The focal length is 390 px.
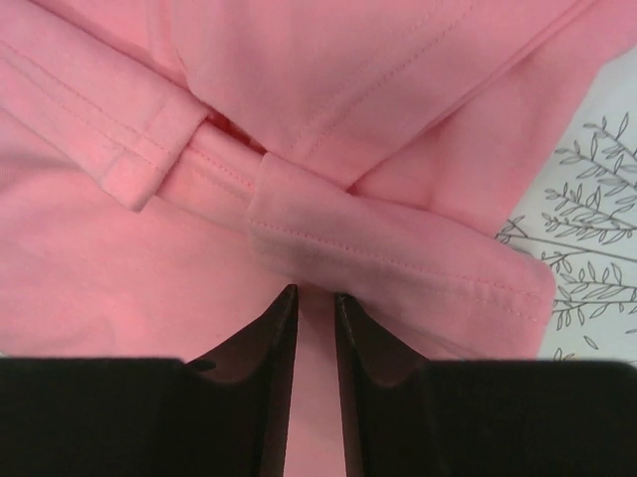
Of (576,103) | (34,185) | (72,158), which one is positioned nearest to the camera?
(576,103)

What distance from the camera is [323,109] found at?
120 mm

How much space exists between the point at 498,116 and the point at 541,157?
0.062ft

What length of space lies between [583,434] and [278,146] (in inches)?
4.32

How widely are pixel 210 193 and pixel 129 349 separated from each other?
0.301ft

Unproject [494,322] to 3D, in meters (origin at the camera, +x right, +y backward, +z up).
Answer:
(0.056, -0.125, -0.026)

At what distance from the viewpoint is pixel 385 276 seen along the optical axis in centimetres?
12.8

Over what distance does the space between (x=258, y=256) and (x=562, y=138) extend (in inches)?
4.22

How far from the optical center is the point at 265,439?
76mm

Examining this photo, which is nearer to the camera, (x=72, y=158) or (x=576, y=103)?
(x=576, y=103)

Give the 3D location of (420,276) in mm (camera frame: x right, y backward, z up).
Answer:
(33, -125, -11)

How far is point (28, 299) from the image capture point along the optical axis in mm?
179

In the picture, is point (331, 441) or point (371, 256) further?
point (331, 441)

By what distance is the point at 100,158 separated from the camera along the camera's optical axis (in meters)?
0.13

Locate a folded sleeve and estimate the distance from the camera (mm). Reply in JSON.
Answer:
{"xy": [398, 248], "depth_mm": 125}

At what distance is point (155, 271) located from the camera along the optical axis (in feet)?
0.53

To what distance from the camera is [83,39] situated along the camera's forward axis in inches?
5.03

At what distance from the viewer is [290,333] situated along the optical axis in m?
0.12

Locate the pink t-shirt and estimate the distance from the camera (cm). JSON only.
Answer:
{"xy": [119, 258], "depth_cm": 16.3}
